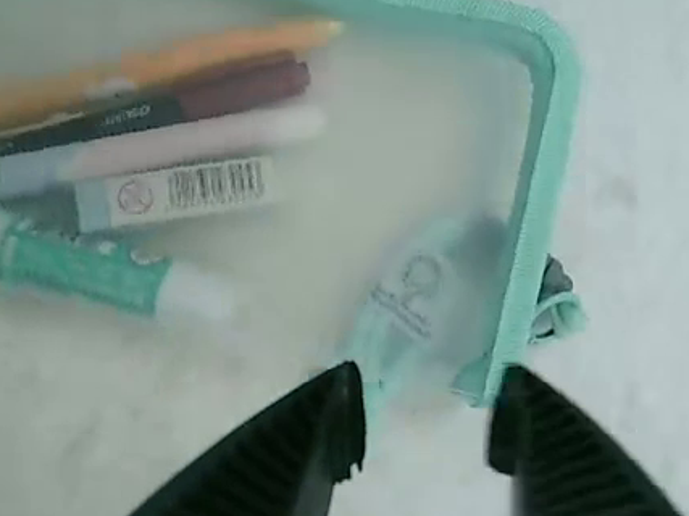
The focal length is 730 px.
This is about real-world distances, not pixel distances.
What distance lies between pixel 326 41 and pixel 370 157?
0.133ft

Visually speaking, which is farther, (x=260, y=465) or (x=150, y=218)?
(x=150, y=218)

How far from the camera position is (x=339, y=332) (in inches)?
9.37

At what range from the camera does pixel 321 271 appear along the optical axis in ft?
0.786

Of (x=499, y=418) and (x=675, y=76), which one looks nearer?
(x=499, y=418)

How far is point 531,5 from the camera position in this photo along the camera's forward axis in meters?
0.244

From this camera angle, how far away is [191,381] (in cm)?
23.8

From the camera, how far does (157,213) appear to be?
23.4cm

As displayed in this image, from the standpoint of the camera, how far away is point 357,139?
0.794 ft

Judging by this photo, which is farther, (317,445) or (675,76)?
(675,76)

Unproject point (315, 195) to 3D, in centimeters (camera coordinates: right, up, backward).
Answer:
(-0.9, 2.0, -24.1)

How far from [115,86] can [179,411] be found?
0.104m

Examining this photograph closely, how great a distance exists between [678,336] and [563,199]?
6.2 centimetres

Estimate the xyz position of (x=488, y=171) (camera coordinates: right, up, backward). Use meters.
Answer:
(0.048, 0.029, -0.241)

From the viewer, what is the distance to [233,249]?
0.240m

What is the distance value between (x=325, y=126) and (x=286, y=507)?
0.164 meters

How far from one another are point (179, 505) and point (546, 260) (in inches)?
6.24

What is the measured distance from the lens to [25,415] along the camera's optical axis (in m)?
0.239

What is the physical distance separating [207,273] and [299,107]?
2.42 inches

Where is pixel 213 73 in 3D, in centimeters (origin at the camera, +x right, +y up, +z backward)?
(-4.1, 5.8, -23.8)

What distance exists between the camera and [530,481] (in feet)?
0.326
